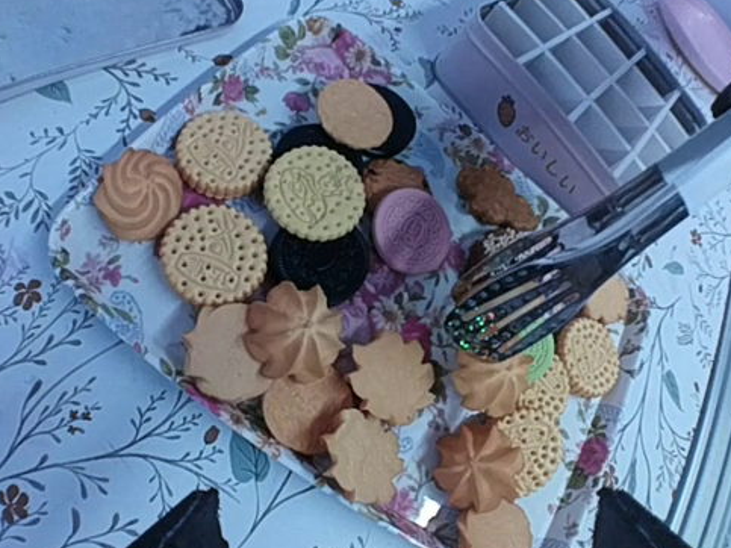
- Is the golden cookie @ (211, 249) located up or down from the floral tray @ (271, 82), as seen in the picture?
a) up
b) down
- b)
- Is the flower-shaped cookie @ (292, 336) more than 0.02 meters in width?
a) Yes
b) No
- a)
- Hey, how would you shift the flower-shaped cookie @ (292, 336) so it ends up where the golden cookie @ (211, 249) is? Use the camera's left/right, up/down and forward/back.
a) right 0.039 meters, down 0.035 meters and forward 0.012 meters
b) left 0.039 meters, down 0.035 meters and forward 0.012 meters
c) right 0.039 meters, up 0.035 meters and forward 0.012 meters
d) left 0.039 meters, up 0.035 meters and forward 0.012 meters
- d)
